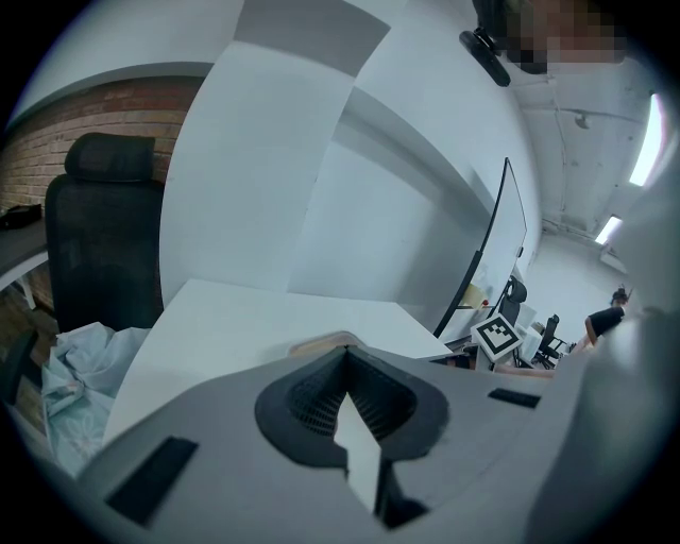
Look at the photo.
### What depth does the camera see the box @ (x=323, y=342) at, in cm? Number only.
28.2

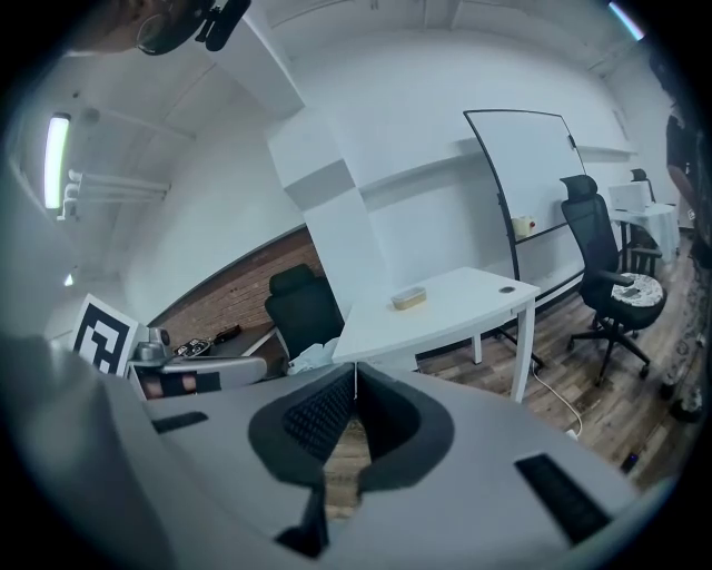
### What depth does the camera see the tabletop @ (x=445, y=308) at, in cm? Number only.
59.9

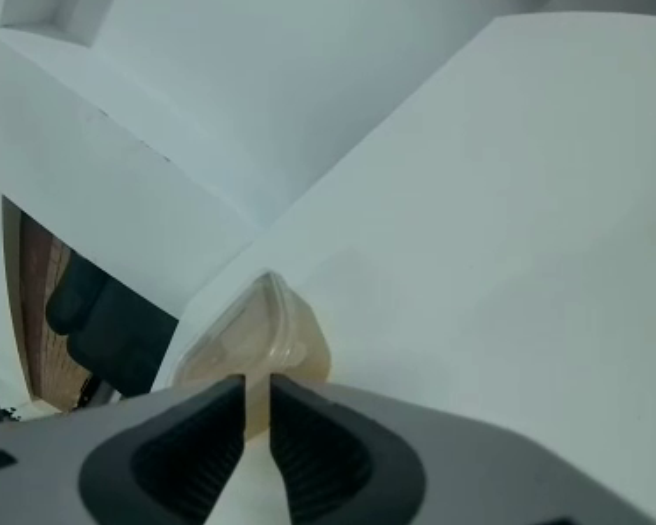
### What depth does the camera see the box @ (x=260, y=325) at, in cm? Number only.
18.5

